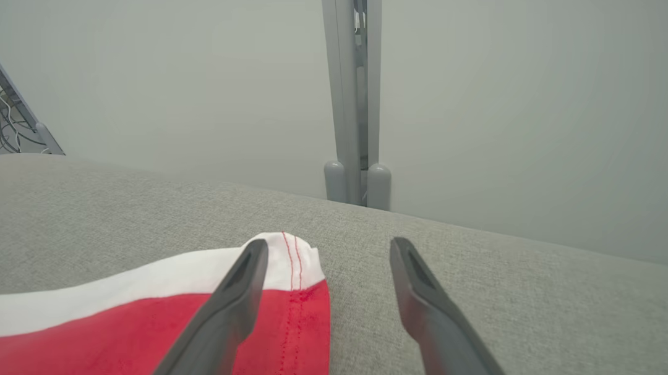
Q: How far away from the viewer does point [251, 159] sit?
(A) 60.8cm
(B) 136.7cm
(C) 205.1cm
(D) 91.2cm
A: (A) 60.8cm
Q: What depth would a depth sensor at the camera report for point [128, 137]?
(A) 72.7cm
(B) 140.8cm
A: (A) 72.7cm
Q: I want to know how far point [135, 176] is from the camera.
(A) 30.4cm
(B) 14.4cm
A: (A) 30.4cm
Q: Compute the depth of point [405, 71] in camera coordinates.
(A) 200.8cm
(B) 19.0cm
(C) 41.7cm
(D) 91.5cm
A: (C) 41.7cm
